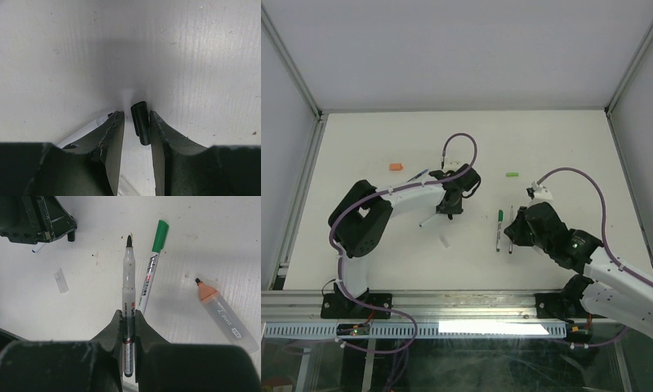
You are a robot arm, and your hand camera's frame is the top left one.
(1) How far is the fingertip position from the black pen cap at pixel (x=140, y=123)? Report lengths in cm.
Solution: about 0.9 cm
